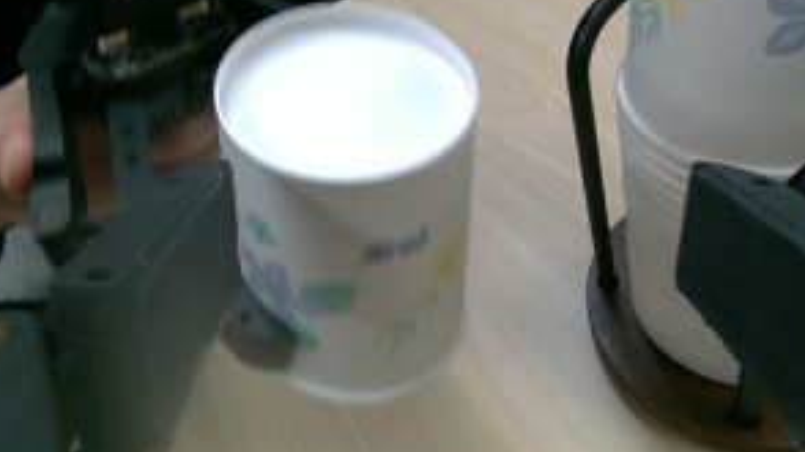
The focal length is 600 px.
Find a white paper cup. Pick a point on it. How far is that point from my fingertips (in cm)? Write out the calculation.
Where the fingertips would meet: at (451, 190), depth: about 11.2 cm
White paper cup: at (346, 83), depth: about 12.6 cm
Ahead = object depth - fingertip depth = 12.6 - 11.2 = 1.4 cm
Right of the fingertips: about -2.1 cm
Down from the fingertips: about -2.2 cm
Distance = sqrt(ahead^2 + right^2 + down^2) = sqrt(1.4^2 + (-2.1)^2 + (-2.2)^2) = 3.3 cm
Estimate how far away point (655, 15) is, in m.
0.13
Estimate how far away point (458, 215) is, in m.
0.13
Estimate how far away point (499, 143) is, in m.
0.33
